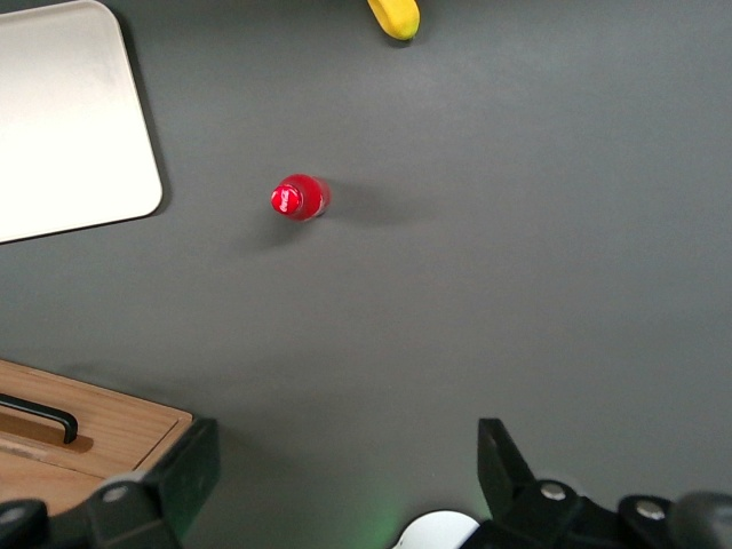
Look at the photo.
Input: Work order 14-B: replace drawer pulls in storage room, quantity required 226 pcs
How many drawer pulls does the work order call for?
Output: 226 pcs
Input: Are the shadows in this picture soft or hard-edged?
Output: Mostly soft
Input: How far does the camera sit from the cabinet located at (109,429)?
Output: 56.7cm
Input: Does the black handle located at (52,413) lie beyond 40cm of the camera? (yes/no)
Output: yes
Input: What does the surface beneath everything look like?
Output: It is a plain, smooth grey surface.
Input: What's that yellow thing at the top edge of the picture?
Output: A banana, partly cut off
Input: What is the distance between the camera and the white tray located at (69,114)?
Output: 57.2cm
